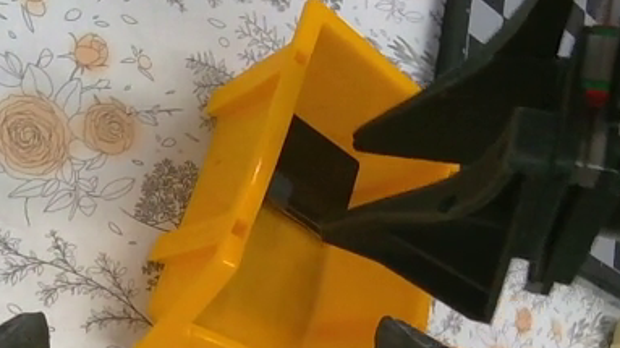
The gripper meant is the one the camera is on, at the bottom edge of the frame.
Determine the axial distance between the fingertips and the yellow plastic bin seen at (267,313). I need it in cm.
Roughly 12 cm.

